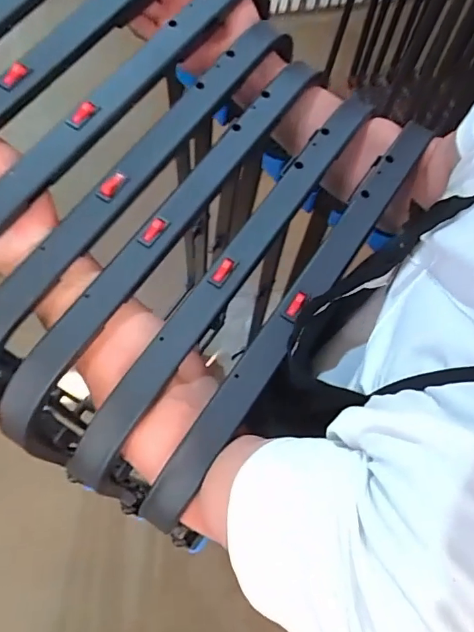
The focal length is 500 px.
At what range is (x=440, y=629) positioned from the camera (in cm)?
17.8

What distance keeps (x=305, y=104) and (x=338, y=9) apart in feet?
7.011

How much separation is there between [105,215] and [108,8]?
0.204 meters

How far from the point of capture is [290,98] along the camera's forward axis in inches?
18.72

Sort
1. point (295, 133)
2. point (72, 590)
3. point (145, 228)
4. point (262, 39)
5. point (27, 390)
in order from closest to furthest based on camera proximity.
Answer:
point (27, 390) → point (145, 228) → point (262, 39) → point (295, 133) → point (72, 590)

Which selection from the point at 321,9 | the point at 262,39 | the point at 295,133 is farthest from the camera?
the point at 321,9

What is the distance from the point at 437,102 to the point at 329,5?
2.901 feet

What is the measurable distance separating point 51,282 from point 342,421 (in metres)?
0.249

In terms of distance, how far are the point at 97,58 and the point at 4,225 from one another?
22.9 cm

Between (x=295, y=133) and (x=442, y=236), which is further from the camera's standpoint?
(x=295, y=133)

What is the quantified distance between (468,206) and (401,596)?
246 millimetres

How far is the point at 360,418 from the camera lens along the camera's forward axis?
0.934 feet

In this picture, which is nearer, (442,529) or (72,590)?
(442,529)

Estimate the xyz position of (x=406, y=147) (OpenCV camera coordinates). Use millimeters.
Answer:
(162, -161, 479)

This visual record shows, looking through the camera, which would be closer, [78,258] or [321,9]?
[78,258]

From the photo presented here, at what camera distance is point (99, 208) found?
1.350 feet

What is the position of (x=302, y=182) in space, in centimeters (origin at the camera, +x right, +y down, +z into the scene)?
(6.0, -12.2, 45.8)

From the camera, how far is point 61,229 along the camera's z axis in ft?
1.319

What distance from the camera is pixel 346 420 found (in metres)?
0.298

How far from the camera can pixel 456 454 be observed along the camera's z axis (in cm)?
21.1

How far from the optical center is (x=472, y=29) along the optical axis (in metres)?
1.478

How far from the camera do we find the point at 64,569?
5.296ft

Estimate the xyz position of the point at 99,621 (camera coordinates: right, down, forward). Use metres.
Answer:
(-0.430, 0.953, 1.563)
